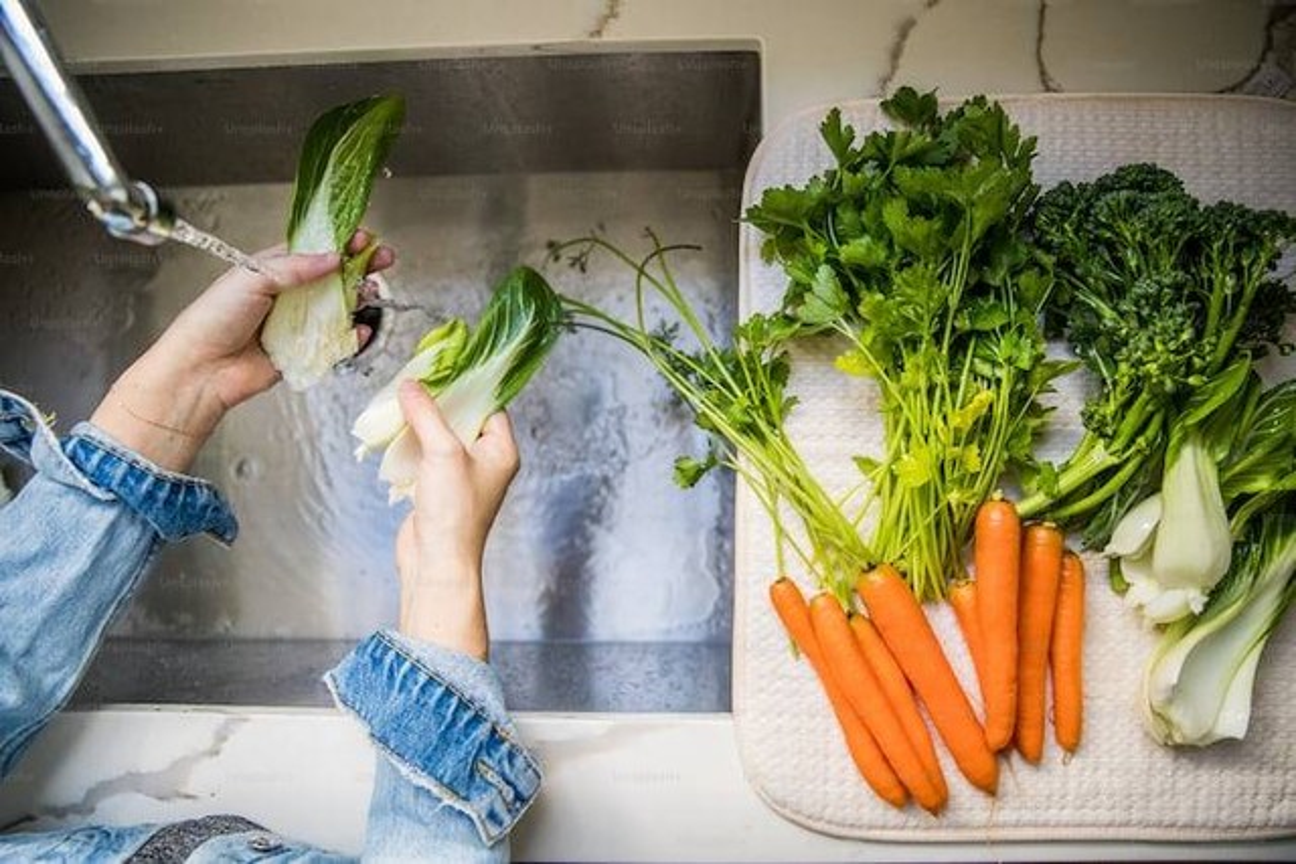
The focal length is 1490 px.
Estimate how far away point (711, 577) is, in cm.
116.9
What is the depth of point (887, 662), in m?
0.909
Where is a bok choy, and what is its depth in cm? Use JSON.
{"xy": [329, 229], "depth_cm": 90.4}
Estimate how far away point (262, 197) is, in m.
1.213
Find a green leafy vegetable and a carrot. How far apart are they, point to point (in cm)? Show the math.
Green leafy vegetable: pixel (924, 310), depth ≈ 86.1 cm
Carrot: pixel (997, 612), depth ≈ 89.4 cm
Offset in the image plane ≈ 18.5 cm
Depth offset = 89.4 - 86.1 = 3.3 cm
Distance = √(offset in the image plane² + depth offset²) = √(18.5² + 3.3²) = 18.8 cm
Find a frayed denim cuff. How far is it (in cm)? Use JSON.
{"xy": [440, 727], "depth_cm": 80.9}
